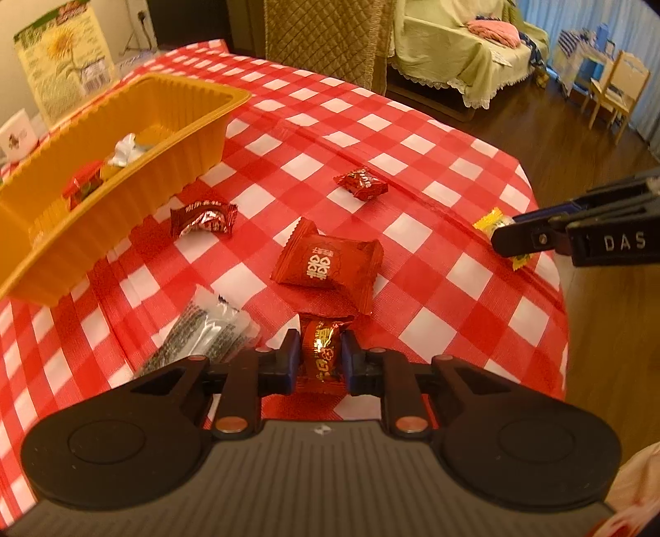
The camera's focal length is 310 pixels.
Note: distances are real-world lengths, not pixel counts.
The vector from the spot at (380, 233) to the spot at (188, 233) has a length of 5.8 inches.
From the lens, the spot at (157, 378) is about 3.1 inches away.
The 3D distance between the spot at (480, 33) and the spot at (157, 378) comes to 115.4 inches.
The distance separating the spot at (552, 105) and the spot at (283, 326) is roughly 127.6 inches.
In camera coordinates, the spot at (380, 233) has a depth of 8.7 inches.
